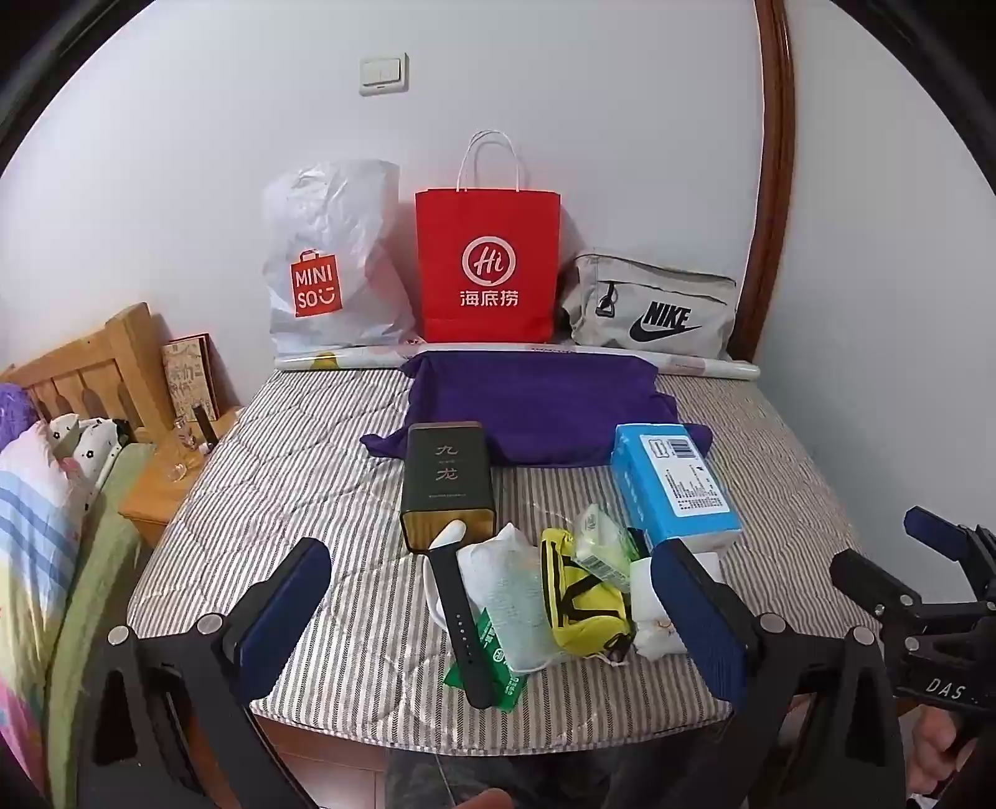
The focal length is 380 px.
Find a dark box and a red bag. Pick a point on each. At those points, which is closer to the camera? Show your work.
Dark box: at (447, 467), depth ≈ 34.4 cm
Red bag: at (489, 245), depth ≈ 55.8 cm
Comparison: 34.4 < 55.8
Closer: dark box
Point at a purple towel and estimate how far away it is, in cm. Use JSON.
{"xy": [548, 408], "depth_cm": 52.1}
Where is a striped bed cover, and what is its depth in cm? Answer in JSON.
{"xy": [292, 470], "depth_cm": 41.9}
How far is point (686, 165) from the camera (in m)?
0.555
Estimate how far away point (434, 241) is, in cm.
55.2
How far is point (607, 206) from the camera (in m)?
0.622
